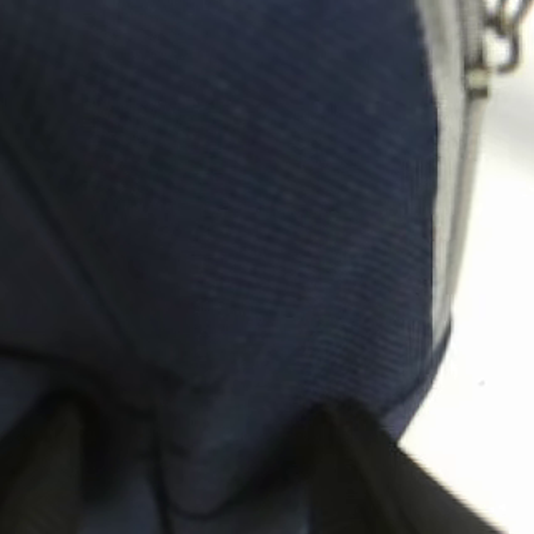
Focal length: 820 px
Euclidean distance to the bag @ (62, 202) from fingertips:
6 centimetres
